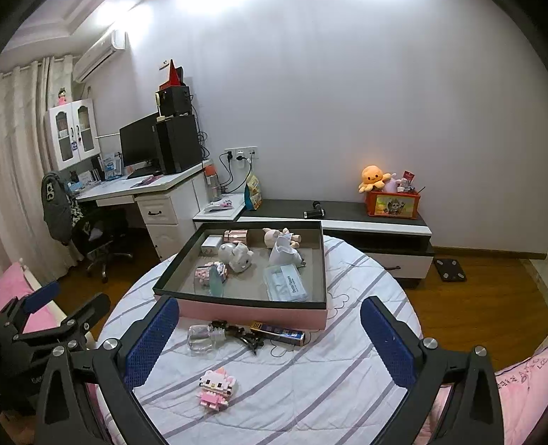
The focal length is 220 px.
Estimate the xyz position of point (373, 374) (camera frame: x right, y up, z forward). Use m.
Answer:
(0.132, -0.192, 0.208)

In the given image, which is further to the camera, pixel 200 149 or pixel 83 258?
pixel 83 258

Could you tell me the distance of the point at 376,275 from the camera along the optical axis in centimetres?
37.3

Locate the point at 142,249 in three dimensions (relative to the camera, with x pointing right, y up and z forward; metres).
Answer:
(-1.302, -0.255, 1.861)

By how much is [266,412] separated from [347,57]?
62.12 inches

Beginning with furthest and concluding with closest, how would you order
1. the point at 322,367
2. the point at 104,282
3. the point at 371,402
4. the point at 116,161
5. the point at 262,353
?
the point at 116,161 > the point at 104,282 > the point at 262,353 > the point at 322,367 > the point at 371,402

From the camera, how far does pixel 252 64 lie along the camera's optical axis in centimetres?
116.0

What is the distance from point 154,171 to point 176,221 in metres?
0.530

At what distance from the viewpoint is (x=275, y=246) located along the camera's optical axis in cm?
41.0

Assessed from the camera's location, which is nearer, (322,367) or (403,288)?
(322,367)

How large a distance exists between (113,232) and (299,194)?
159.5 centimetres

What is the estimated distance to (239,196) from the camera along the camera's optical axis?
1.558m

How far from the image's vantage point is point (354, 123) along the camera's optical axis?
1.210 metres

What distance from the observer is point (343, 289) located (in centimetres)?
35.6

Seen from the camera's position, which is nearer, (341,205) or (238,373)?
(238,373)

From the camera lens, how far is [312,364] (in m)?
0.239

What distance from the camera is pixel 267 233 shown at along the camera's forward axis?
18.30 inches

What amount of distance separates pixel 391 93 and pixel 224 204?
133.6cm

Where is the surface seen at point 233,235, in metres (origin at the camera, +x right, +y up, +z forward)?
(-0.088, -0.028, 0.473)

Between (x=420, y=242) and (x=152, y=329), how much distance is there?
137.6 cm

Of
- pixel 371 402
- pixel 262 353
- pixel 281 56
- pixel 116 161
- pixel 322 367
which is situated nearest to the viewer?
pixel 371 402

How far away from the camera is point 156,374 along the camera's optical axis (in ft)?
0.727

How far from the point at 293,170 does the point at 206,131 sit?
27.70 inches
